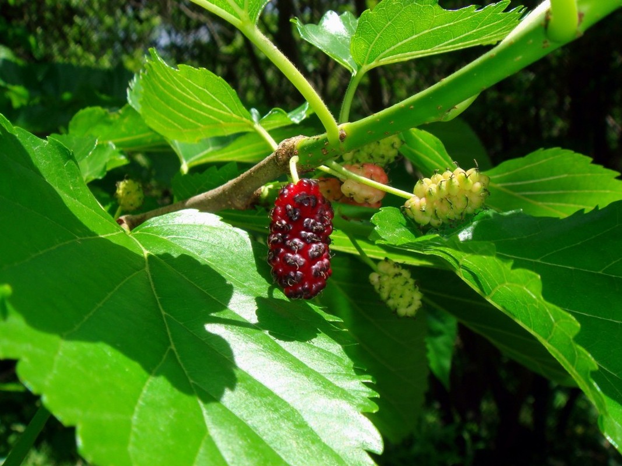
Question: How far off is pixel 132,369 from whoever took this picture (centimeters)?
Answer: That's 15.3 centimeters.

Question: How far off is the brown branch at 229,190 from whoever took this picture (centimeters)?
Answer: That's 20.5 centimeters.

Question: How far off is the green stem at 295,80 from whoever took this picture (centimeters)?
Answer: That's 17.8 centimeters.

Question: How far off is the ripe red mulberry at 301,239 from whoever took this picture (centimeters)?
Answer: That's 18.0 centimeters.

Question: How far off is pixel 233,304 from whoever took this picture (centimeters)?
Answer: That's 18.1 centimeters.

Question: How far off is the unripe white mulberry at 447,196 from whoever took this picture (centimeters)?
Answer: That's 18.2 centimeters.

